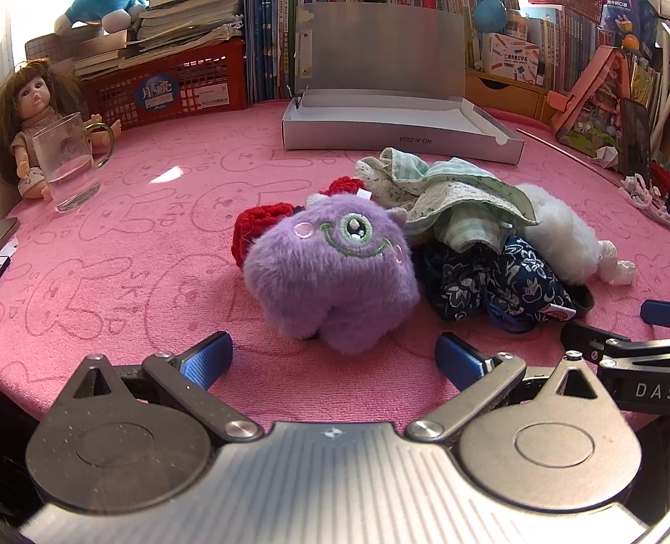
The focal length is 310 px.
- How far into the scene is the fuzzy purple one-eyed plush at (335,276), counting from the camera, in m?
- 0.127 m
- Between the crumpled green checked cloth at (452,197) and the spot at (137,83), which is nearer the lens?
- the crumpled green checked cloth at (452,197)
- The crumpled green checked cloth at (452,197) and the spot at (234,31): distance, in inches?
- 19.3 in
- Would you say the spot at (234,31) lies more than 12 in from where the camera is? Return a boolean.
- true
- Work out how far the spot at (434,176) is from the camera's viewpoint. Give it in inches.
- 6.4 in
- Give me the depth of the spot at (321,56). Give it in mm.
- 474 mm
